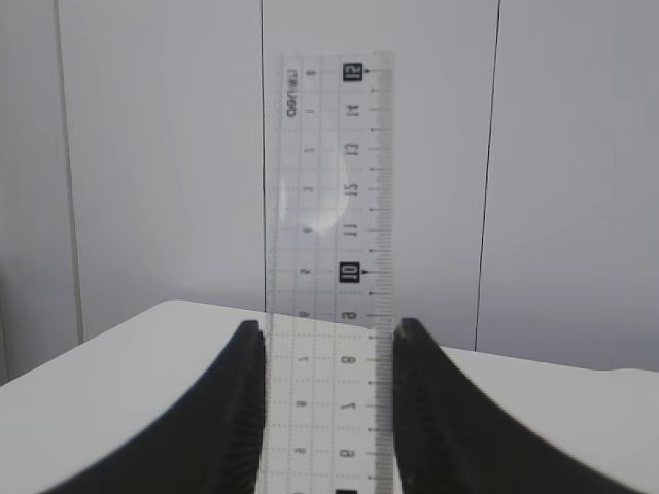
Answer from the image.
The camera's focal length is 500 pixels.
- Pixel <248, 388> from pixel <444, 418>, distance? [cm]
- 3.4 centimetres
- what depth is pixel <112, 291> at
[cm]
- 110.2 centimetres
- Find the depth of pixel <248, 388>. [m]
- 0.088 metres
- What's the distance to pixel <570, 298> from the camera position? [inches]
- 31.6 inches
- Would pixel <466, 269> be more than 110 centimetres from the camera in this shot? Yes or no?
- no
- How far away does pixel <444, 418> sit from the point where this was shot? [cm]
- 7.7 centimetres
